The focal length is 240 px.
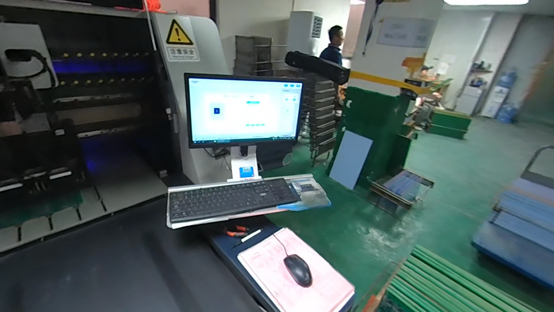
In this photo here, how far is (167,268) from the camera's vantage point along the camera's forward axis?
2.567ft

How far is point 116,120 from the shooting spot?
4.000ft

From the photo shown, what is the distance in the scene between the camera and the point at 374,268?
6.082ft

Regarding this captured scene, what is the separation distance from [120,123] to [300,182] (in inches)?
38.17

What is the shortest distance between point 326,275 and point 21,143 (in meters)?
1.173

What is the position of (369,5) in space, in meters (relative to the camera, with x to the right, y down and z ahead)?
(0.913, -1.474, 2.363)

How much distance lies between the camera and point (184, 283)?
75.2 centimetres

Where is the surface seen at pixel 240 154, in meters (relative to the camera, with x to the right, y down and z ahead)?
(-0.154, -0.007, 1.015)

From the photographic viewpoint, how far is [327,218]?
2.158m

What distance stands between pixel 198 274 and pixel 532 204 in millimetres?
2521

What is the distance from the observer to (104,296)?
697 mm

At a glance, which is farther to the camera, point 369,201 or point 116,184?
point 369,201

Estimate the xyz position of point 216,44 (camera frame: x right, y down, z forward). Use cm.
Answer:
(-29.7, -54.7, 118.6)

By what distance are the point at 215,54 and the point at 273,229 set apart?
874 mm

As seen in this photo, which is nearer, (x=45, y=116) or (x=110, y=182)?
(x=45, y=116)

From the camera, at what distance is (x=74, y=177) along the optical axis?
3.321ft

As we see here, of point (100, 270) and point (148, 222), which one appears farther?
point (148, 222)

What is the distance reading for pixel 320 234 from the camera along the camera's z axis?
202.7 cm

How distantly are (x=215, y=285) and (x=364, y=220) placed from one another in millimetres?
1814

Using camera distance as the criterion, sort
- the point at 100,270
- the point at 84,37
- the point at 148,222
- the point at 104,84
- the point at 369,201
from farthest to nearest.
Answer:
the point at 369,201 > the point at 84,37 > the point at 104,84 > the point at 148,222 > the point at 100,270

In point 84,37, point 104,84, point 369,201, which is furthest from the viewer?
point 369,201

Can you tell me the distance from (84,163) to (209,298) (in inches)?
32.30

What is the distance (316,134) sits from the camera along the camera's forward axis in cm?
293.9
